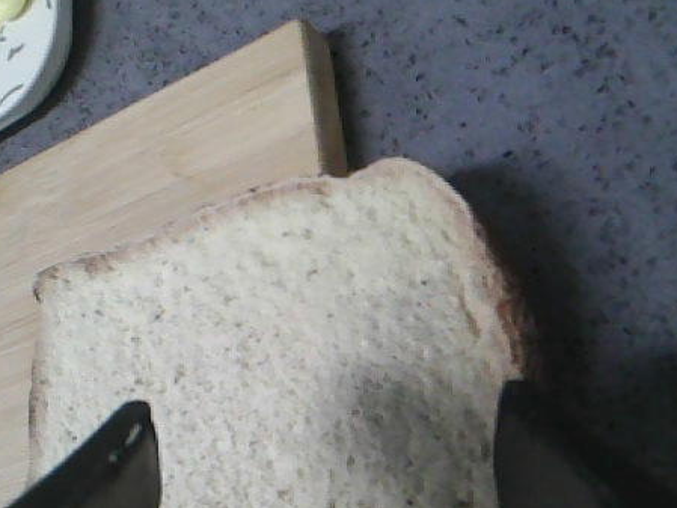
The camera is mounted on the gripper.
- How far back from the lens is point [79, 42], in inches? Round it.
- 12 in.
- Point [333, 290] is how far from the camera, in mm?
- 168 mm.
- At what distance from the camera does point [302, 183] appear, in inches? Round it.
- 7 in.
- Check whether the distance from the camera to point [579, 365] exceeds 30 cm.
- Nope.
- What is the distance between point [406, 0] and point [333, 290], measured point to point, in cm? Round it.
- 11 cm.
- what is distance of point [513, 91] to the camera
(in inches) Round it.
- 8 in.
